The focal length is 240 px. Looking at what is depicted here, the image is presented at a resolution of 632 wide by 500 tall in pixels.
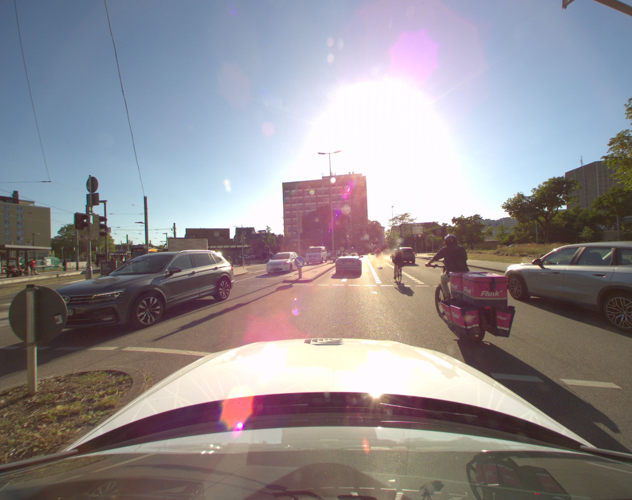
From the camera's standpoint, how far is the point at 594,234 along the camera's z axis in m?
68.6

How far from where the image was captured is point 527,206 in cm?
3853

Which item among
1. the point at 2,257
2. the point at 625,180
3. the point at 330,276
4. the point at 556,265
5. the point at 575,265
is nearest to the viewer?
the point at 575,265

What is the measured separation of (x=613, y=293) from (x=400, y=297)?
4.23 m

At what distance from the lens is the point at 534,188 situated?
38036 millimetres

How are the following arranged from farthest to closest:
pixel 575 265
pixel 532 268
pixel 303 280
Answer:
pixel 303 280 > pixel 532 268 > pixel 575 265

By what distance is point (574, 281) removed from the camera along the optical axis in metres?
5.09

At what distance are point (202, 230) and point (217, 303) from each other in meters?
51.3

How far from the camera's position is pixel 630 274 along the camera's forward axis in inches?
163

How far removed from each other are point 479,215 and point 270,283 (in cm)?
8510

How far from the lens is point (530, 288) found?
20.9ft

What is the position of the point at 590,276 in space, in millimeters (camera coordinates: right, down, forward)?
(5473, 568, 4788)

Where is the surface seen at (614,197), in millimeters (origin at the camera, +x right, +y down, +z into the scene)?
(84252, -14460, 67820)

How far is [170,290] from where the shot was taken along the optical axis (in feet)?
18.8

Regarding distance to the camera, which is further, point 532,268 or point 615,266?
point 532,268

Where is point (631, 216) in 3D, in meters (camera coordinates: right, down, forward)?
(76.92, -7.94, 58.54)

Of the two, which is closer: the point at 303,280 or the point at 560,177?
the point at 303,280

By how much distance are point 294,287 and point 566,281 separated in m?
8.03

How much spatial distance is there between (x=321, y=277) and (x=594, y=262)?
10062 millimetres

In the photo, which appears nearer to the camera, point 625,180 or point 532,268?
point 532,268

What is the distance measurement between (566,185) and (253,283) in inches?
1805

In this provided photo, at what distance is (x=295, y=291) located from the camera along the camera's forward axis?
29.5 feet

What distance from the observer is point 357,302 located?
22.7ft
